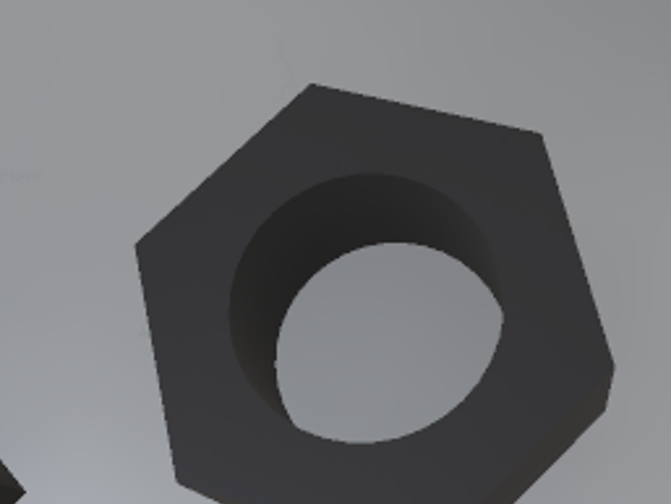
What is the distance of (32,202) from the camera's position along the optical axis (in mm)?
141

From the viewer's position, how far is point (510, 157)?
0.366ft

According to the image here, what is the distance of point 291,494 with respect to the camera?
10.6cm

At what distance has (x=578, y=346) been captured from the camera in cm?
10.5

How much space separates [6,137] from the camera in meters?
0.14

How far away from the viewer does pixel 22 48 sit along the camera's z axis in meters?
0.15
